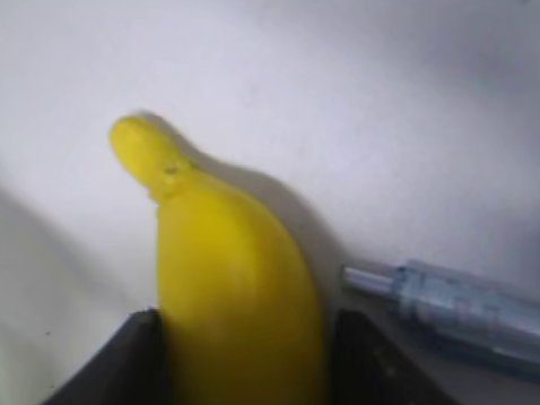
Give the depth of the spot at column 263, row 230 relative to the camera. [centimetres]

10.8

What is the direct line distance between the spot at column 441, row 252 and the spot at column 415, row 179? [centimetres]

1.5

Q: distance between the spot at column 263, row 230 and the spot at column 296, row 390? [centimetres]

3.0

Estimate the extra distance from the camera to the spot at column 115, row 273 compared with the spot at column 415, row 179. [centimetres]

2.9

If I drew a straight line from the spot at column 381, row 42 to the spot at column 307, row 325, how long would it be? [centimetres]

5.6

